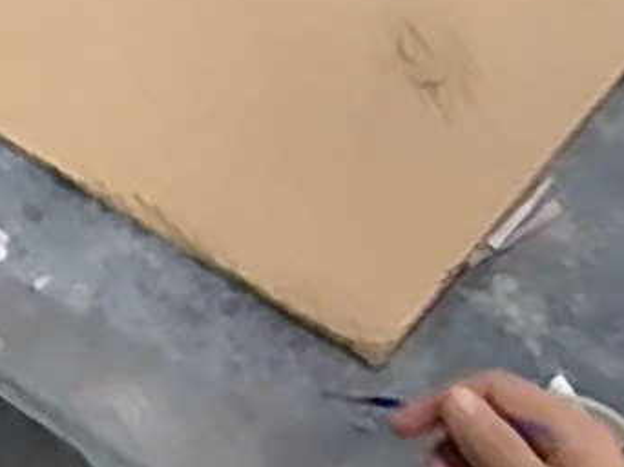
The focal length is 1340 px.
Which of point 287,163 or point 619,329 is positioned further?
point 287,163

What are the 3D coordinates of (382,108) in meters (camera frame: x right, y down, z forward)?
(0.069, -0.123, 1.313)

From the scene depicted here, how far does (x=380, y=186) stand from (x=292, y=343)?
0.681 feet

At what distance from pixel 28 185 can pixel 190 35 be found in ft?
0.81

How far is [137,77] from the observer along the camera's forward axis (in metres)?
1.33

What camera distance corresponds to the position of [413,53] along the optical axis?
1344 mm

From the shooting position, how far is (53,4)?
1.43 meters

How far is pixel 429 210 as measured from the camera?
1.24 m

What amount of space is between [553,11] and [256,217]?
391mm

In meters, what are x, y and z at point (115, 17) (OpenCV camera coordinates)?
(-0.205, -0.226, 1.408)

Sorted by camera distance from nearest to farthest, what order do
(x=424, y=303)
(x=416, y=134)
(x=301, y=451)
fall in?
(x=301, y=451) → (x=424, y=303) → (x=416, y=134)

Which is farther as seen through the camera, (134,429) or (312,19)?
(312,19)

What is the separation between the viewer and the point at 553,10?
1358mm

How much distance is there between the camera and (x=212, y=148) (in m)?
1.26

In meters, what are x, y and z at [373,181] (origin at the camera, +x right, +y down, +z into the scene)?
(0.058, -0.049, 1.264)

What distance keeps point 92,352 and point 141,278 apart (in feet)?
0.27

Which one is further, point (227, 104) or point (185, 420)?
point (227, 104)

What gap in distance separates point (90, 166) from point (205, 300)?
0.19 metres

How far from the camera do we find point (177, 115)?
1.27 meters

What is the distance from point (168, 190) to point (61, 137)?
12.2 cm

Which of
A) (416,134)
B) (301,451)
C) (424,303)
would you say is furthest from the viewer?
(416,134)

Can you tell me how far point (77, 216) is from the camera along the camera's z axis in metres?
1.22

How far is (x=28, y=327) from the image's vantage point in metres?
1.14
